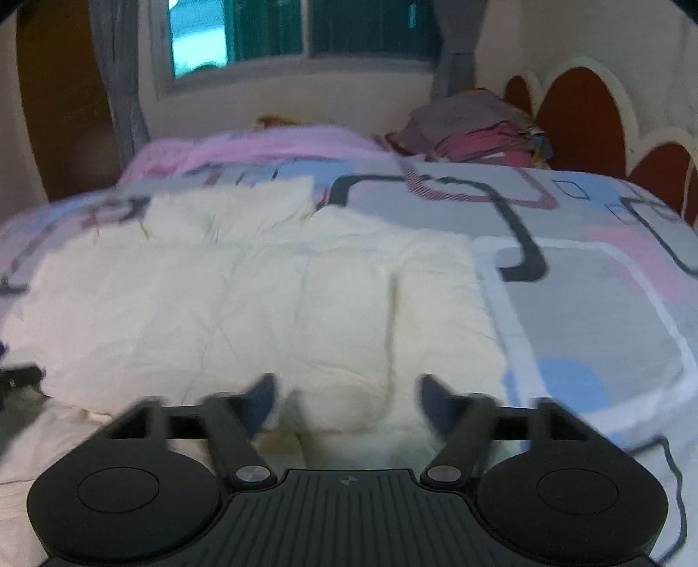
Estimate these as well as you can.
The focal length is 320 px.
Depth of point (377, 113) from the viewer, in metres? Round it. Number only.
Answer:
1.58
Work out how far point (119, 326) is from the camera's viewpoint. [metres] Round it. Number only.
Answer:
0.23
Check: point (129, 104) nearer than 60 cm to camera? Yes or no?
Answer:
no
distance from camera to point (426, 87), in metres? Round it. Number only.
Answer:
1.50
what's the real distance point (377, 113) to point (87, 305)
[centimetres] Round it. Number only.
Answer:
174
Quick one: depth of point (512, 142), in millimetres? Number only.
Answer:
1066
